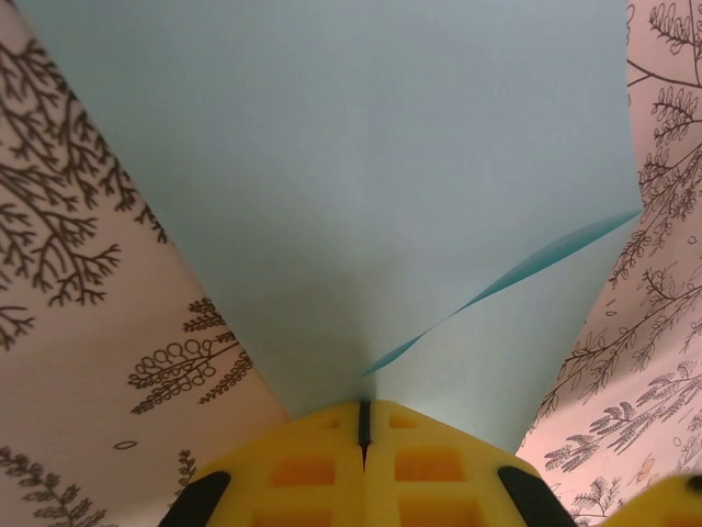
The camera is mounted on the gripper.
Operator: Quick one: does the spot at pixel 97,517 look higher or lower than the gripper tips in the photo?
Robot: lower
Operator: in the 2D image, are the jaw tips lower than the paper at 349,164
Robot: yes
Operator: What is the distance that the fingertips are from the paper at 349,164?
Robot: 0.056 meters
